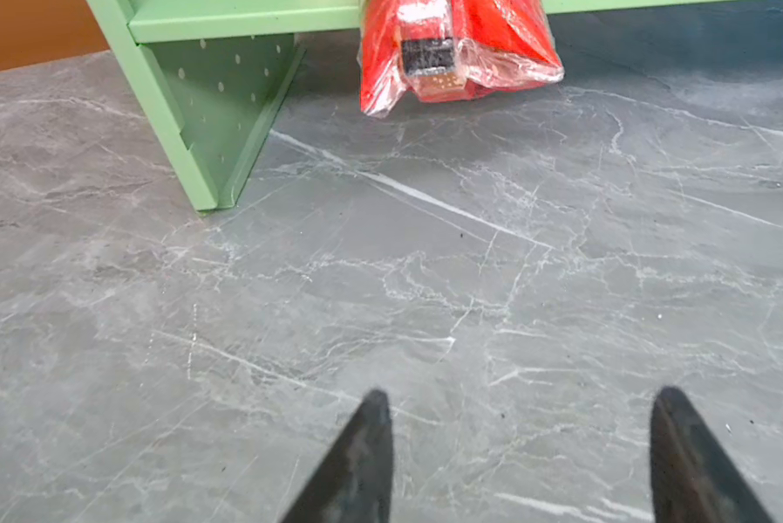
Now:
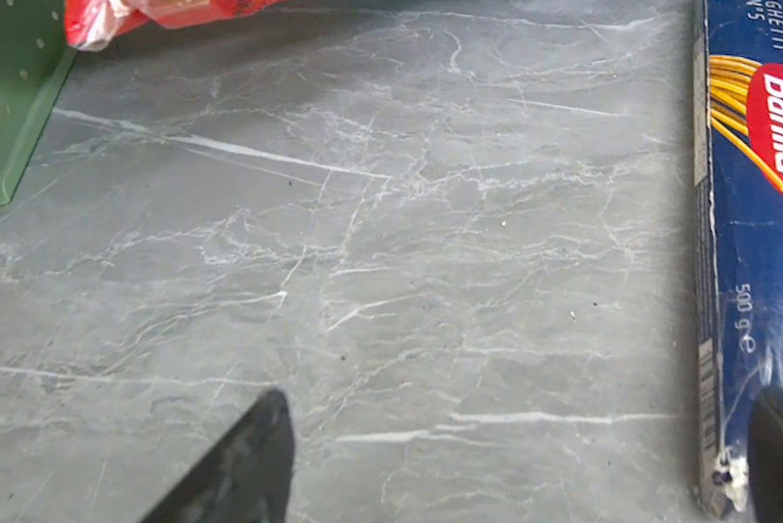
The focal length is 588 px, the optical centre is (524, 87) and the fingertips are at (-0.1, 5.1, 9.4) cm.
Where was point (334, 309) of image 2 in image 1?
[496, 365]
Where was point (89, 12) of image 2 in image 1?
[378, 85]
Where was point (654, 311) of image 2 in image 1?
out of view
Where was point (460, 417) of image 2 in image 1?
[611, 505]
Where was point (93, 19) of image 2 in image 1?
[380, 92]
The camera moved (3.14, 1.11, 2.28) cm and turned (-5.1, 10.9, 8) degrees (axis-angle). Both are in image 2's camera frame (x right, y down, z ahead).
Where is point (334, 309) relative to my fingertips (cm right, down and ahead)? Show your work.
In image 1: (496, 365)
Lens distortion: small
With the camera's turn undone = (496, 365) rotated by (5.1, -10.9, -8) degrees = (420, 317)
Disparity in x = 420 - 334 = 86 px
Pixels from centre = 420 - 524 = -104 px
Depth = (focal length · move right - pixels from centre · move ahead) / disparity = (588 · 3.14 - (-104) · 2.28) / 86 = (1846.32 - (-237.12)) / 86 = 2083.44 / 86 = 24.2 cm
Right of the camera ≈ -7.8 cm
Down from the camera ≈ 8.6 cm
Offset = (right, down, depth) - fingertips = (-7.8, 8.6, 24.2) - (-0.1, 5.1, 9.4) = (-7.7, 3.5, 14.8) cm
Is that point where the fingertips would close? no
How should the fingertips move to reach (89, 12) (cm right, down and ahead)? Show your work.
In image 1: (378, 85)
Lens distortion: small
With the camera's turn undone = (378, 85) rotated by (5.1, -10.9, -8) degrees = (249, 61)
Disparity in x = 249 - 89 = 160 px
Pixels from centre = 249 - 524 = -275 px
Depth = (focal length · move right - pixels from centre · move ahead) / disparity = (588 · 3.14 - (-275) · 2.28) / 160 = (1846.32 - (-627)) / 160 = 2473.32 / 160 = 15.5 cm
Right of the camera ≈ -11.5 cm
Down from the camera ≈ -1.8 cm
Offset = (right, down, depth) - fingertips = (-11.5, -1.8, 15.5) - (-0.1, 5.1, 9.4) = (-11.4, -6.9, 6.1) cm
Is that point where the fingertips would close? no
